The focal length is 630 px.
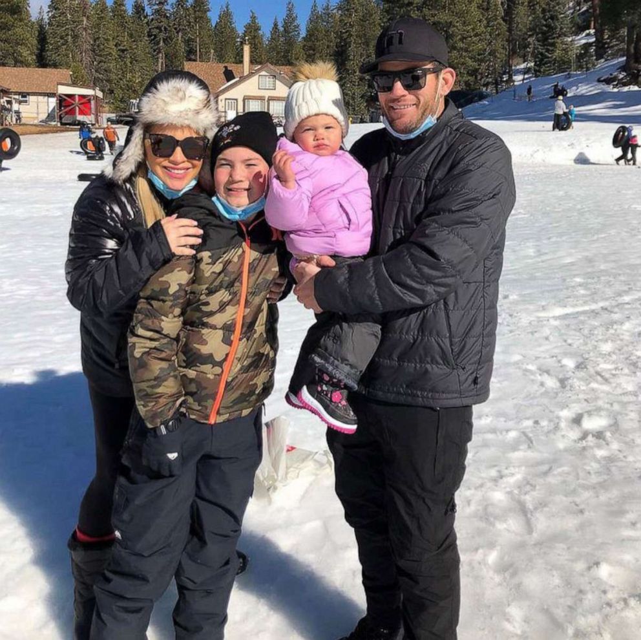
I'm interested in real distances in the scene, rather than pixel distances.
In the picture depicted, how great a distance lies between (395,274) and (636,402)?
3.13 m

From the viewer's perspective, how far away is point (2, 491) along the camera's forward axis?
3.50 meters

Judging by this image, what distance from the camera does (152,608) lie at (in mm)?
2357

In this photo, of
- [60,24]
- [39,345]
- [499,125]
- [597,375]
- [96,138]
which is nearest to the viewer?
[597,375]

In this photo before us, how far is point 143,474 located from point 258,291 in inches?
28.1

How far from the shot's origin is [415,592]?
83.5 inches

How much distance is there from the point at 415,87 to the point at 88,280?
3.93 ft

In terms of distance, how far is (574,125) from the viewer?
2708 centimetres

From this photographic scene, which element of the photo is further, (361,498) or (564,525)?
(564,525)

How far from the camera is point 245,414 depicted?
2.21m

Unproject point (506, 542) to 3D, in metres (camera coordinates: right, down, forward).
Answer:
(0.87, 1.04, 2.96)

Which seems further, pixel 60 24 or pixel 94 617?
pixel 60 24

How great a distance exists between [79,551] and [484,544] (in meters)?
1.78

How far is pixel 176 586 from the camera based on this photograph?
9.14 ft

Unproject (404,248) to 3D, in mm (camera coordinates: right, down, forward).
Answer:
(248, -212, 1880)

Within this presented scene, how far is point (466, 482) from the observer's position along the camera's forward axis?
3471 millimetres

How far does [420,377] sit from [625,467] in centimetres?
215

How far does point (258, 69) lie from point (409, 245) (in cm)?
5911

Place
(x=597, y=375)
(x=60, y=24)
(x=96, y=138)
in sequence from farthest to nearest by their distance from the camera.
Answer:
1. (x=60, y=24)
2. (x=96, y=138)
3. (x=597, y=375)

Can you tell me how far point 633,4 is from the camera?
28328 millimetres

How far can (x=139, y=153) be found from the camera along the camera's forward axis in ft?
7.09

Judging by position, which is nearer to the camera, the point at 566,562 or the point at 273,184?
the point at 273,184

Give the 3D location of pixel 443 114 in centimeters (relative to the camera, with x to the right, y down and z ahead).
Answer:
(40, -66, 205)
